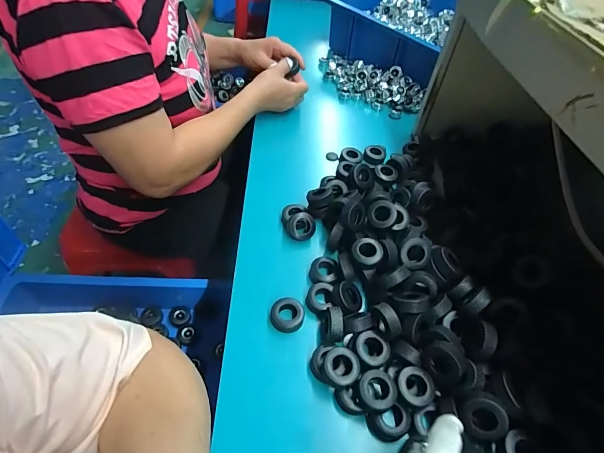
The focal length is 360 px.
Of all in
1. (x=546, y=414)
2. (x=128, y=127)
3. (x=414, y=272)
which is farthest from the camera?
(x=128, y=127)

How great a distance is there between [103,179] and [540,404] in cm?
68.0

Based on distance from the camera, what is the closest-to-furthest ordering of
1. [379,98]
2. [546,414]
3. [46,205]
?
[546,414] < [379,98] < [46,205]

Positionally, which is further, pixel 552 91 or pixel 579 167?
pixel 579 167

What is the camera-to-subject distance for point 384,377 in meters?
0.346

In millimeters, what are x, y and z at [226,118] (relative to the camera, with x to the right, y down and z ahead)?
(-119, -170, 559)

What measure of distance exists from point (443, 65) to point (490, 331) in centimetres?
41.9

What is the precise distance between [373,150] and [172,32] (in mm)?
358

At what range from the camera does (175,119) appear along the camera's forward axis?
1.847 ft

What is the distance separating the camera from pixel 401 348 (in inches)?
14.38

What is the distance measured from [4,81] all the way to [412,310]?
9.166 feet

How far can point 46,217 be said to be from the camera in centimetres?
147.8

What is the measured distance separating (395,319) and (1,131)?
2287 millimetres

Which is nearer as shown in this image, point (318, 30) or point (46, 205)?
point (318, 30)

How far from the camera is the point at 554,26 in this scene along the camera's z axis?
32.5cm

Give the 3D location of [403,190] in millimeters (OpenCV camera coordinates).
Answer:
(143, -51, 502)

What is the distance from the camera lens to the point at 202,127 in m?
0.545

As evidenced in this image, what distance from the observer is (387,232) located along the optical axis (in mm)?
457

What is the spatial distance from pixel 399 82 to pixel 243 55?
31.6 centimetres

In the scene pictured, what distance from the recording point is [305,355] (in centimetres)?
39.5

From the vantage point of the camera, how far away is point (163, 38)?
19.75 inches

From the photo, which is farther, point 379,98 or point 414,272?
point 379,98

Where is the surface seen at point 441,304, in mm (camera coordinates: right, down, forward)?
(153, 85, 388)
